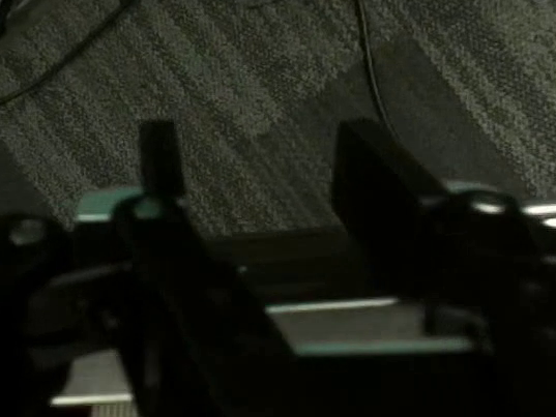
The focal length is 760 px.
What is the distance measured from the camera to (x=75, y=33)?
3.950 ft

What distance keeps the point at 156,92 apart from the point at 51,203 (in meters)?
0.266

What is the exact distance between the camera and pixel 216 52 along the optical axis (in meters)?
1.177

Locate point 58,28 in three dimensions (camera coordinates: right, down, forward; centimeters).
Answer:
(-36.2, -29.9, 120.5)

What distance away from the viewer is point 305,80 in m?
1.172

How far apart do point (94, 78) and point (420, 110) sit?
1.676ft

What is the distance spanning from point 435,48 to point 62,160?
2.007 feet

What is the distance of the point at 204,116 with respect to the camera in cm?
119.3

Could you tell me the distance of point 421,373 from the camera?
0.313 feet

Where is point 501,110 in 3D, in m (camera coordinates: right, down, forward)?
(0.313, -0.143, 1.146)

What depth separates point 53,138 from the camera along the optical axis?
1.232 m

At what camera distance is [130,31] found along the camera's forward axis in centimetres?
118.9

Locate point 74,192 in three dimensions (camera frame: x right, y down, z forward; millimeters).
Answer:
(-342, -25, 1242)

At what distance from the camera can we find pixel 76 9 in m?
1.198

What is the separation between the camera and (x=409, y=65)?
114.8 centimetres
